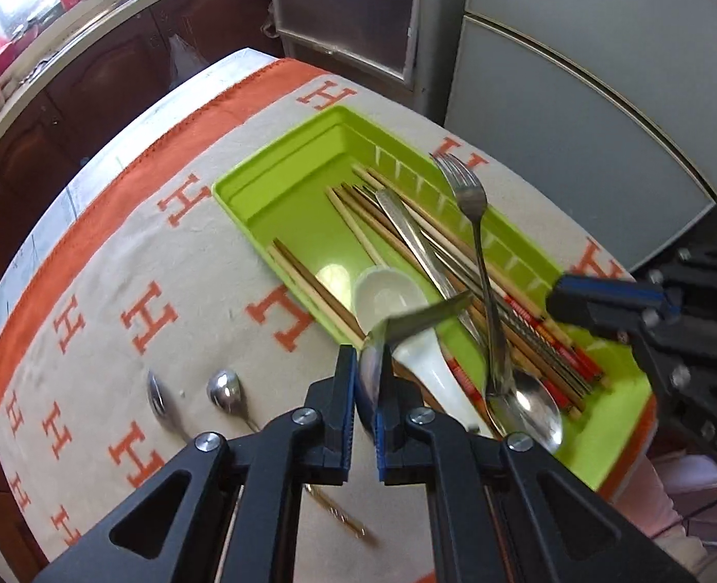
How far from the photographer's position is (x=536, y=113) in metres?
0.443

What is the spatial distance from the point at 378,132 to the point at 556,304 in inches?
6.36

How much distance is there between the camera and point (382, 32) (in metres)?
0.529

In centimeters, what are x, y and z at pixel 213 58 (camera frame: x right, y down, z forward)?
(-47.1, -72.3, 72.3)

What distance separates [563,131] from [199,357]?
2.035 feet

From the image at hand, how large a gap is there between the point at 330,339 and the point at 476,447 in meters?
0.134

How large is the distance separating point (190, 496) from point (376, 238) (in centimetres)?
19.2

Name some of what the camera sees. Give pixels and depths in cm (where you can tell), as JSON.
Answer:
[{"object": "single chopstick", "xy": [324, 303]}, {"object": "green tray", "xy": [271, 185], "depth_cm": 22.1}, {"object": "fork", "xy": [470, 206], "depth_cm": 17.4}, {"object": "large metal spoon", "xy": [534, 407], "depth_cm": 15.6}, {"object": "cream cloth", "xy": [117, 273], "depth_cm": 22.2}, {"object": "white ceramic spoon", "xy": [383, 291], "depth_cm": 18.3}]

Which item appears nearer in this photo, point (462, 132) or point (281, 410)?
point (281, 410)

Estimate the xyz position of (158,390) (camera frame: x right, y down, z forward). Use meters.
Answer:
(-0.140, 0.072, 0.184)

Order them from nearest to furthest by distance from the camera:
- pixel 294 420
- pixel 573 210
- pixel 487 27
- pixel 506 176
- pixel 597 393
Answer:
pixel 294 420 → pixel 597 393 → pixel 506 176 → pixel 487 27 → pixel 573 210

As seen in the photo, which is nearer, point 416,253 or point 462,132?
point 416,253

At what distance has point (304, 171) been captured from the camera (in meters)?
0.235

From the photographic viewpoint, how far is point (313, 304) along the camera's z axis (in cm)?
15.7

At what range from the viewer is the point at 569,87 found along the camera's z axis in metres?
0.350

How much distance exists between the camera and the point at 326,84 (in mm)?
287

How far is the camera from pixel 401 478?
0.071m

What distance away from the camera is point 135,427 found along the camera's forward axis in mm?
178
